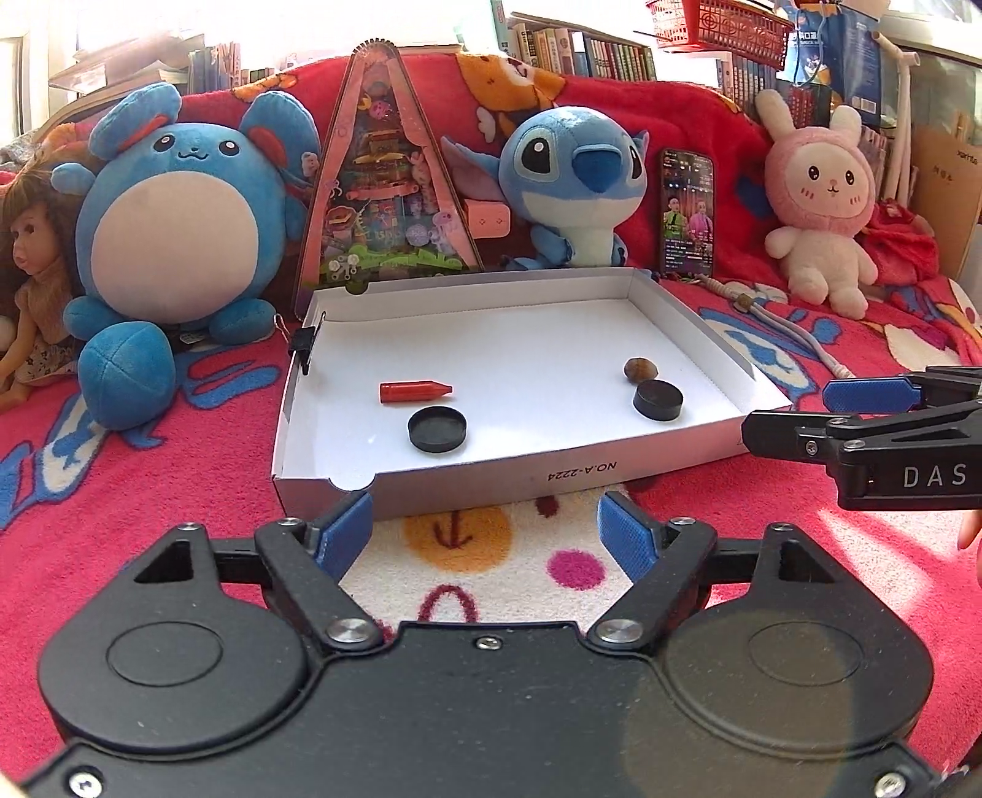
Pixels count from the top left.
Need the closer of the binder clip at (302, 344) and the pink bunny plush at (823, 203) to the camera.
The binder clip
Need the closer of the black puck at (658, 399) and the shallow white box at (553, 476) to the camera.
The shallow white box
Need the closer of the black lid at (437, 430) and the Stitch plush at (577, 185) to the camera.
The black lid
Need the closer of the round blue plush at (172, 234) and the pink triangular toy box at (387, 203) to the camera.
The round blue plush
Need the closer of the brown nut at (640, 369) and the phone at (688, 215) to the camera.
The brown nut
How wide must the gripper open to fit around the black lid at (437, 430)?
3.3 centimetres
